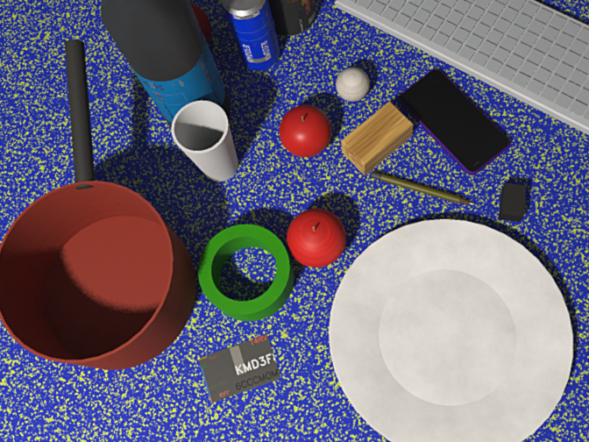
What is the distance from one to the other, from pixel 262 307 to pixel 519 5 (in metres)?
0.509

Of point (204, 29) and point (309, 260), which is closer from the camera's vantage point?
point (309, 260)

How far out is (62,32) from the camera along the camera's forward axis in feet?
3.161

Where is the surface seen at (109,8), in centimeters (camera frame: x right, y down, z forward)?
(-17.7, -20.4, 65.7)

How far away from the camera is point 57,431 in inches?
31.49

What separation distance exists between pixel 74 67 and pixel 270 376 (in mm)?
419

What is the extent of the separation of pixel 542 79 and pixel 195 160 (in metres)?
0.438

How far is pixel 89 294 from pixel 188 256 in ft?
0.435

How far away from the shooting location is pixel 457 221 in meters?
0.803

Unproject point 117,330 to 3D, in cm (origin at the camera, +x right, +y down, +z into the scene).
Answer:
(-21.2, 13.1, 82.4)

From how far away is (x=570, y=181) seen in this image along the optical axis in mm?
824

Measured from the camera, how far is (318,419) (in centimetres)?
77.3

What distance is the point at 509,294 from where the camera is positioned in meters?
0.785

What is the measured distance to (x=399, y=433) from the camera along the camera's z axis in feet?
2.436

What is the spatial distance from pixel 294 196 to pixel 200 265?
0.150 m

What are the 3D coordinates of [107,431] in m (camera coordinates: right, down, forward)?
(-0.217, 0.244, 0.794)

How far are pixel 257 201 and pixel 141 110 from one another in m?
0.206

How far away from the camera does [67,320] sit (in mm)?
834

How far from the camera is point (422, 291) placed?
31.48 inches
